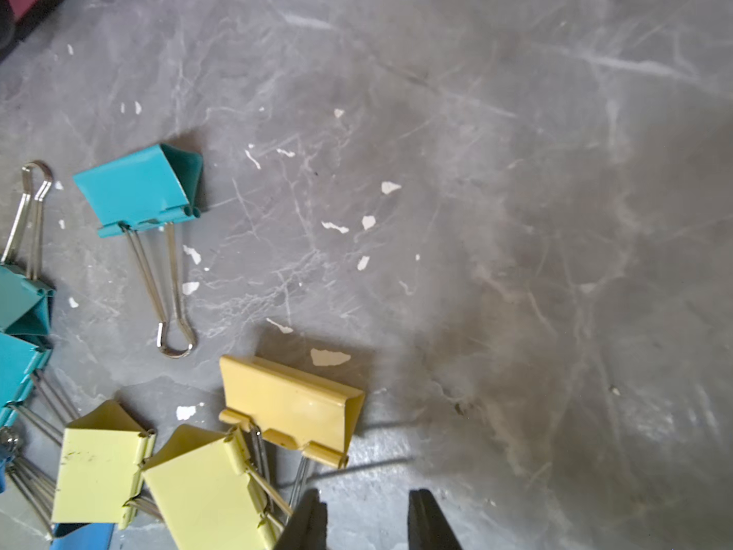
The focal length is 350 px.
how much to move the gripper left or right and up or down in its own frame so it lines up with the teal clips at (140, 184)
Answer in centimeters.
left: 8.9 cm, then up: 6.8 cm
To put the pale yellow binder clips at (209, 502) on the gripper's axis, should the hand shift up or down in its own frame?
down
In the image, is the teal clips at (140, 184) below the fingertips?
no
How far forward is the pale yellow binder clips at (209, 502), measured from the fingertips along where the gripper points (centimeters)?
around 2.1 cm
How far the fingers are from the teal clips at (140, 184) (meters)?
around 0.137 m
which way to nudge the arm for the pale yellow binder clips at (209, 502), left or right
left
